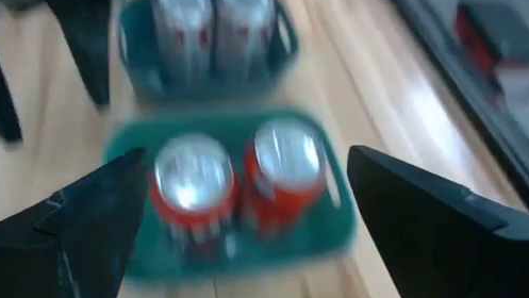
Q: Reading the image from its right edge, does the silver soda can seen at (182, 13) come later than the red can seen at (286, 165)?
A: yes
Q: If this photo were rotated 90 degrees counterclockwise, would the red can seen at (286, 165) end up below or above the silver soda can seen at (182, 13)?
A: above
